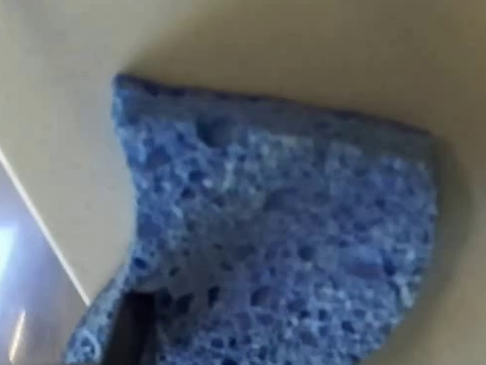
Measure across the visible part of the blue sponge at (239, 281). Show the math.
Real size: about 6.4 cm
Edges: (124, 261), (407, 311)
Size in pixels = sqrt((407 - 124)^2 + (311 - 261)^2) = 287 px
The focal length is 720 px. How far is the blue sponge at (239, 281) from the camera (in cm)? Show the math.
Depth = focal length * real size / size in pixels = 720 * 6.4 / 287 = 16.1 cm
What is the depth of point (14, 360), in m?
0.414
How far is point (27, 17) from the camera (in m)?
0.138
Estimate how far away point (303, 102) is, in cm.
15.0
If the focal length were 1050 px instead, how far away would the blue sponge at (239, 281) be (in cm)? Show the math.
Depth = focal length * real size / size in pixels = 1050 * 6.4 / 287 = 23.4 cm
